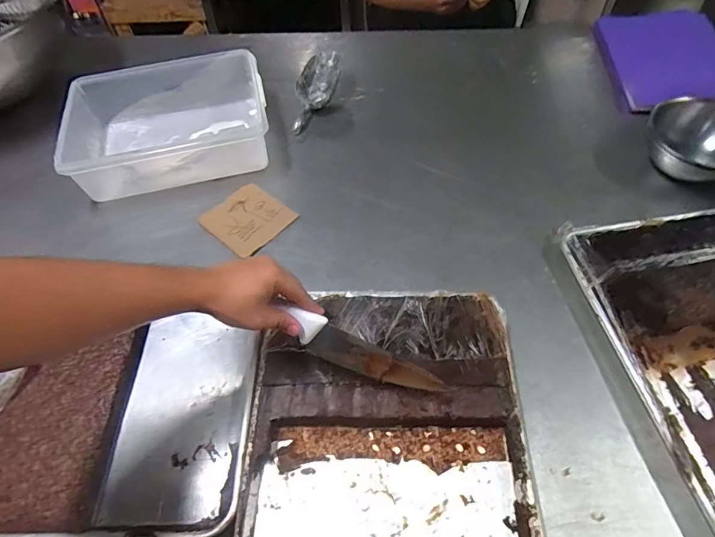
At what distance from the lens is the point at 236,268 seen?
494 millimetres

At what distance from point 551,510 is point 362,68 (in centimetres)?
89.3

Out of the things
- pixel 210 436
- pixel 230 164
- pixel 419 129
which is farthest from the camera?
pixel 419 129

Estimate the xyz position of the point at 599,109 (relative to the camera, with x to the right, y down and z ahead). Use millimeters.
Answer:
(483, -319, 911)

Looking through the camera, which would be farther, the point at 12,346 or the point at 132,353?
the point at 132,353

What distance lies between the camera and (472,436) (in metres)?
0.562

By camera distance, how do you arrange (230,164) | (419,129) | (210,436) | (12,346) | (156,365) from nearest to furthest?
(12,346) < (210,436) < (156,365) < (230,164) < (419,129)

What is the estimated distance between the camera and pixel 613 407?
22.39 inches

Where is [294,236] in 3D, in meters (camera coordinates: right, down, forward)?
(-0.106, -0.054, 0.752)

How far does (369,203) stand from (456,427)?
15.53 inches

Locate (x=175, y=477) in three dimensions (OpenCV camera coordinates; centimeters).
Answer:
(-22.2, 25.3, 54.1)

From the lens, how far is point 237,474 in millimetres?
516

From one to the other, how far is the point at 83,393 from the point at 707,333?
0.811 metres

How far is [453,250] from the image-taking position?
72.1 cm

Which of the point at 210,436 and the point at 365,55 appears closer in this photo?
the point at 210,436

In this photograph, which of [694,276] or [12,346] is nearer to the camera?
[12,346]

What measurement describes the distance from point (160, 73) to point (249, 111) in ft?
0.590

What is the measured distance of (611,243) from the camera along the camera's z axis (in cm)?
67.8

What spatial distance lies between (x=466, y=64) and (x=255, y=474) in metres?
0.911

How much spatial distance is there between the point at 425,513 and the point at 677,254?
50.7 cm

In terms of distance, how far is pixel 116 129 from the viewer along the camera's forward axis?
904 mm

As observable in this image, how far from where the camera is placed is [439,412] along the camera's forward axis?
548 mm

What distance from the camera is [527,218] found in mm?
741
